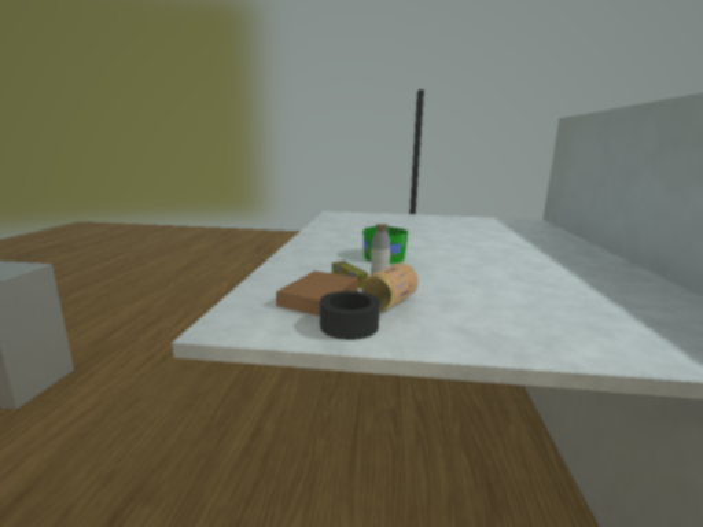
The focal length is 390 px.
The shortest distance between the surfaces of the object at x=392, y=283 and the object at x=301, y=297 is 4 cm.
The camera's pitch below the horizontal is 17°.
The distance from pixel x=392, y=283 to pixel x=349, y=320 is 14 cm.
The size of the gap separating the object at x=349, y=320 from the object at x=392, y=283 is 3 cm.
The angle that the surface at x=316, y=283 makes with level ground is 0°.
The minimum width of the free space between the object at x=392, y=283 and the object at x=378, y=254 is 6 cm.
